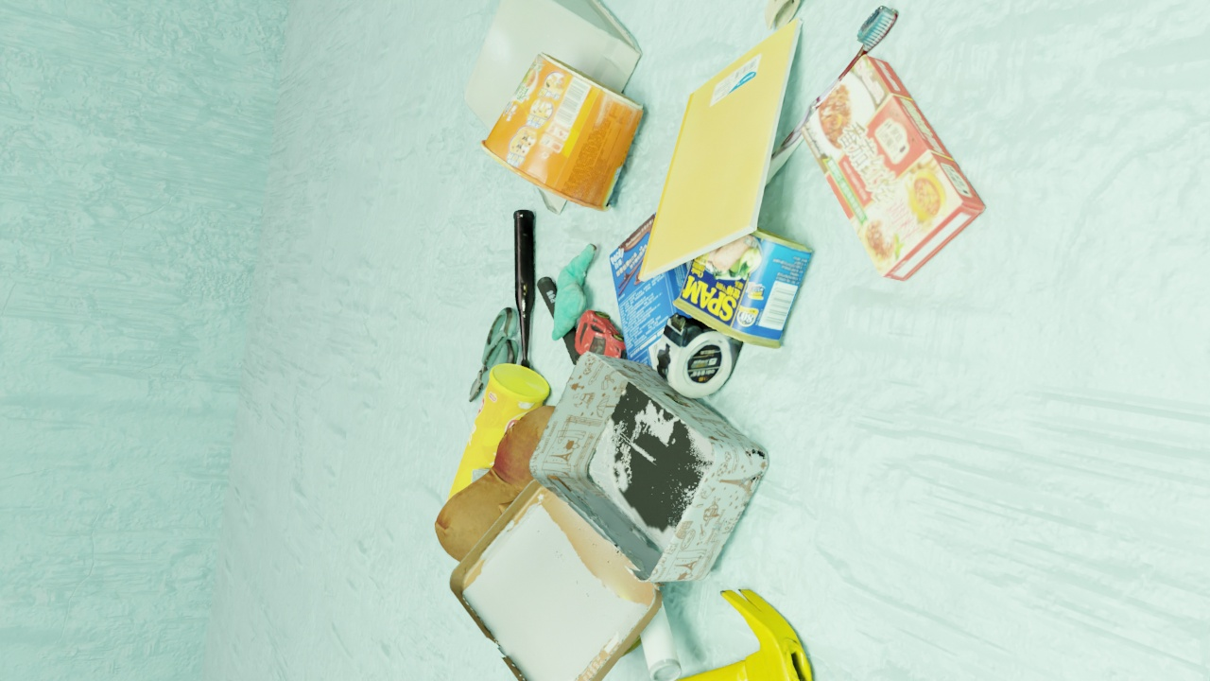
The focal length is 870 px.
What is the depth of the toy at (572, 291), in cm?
94.3
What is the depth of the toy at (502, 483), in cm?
88.4
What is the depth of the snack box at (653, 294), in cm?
82.2
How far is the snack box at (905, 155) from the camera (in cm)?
60.7
